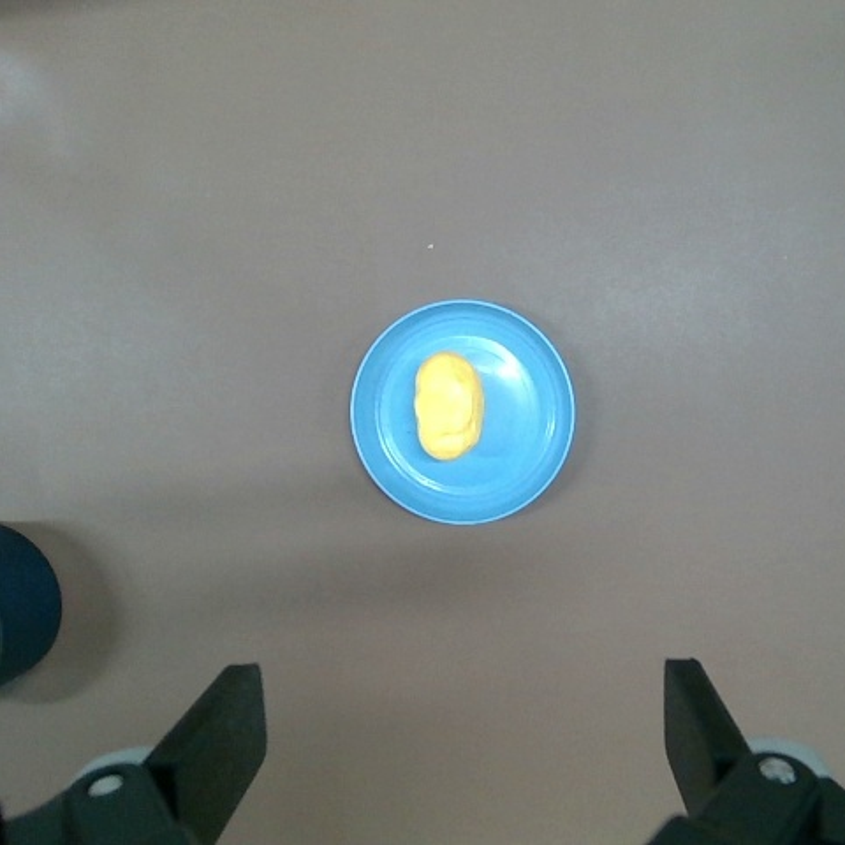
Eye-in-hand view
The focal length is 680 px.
est. length of the potato at [451, 407] (inches): 4
required jaw opening for the potato at [451, 407] (inches): 2
line length the pot at [4, 608] to the potato at [451, 407] (inches): 16
viewer distance to the potato at [451, 407] (inches): 22
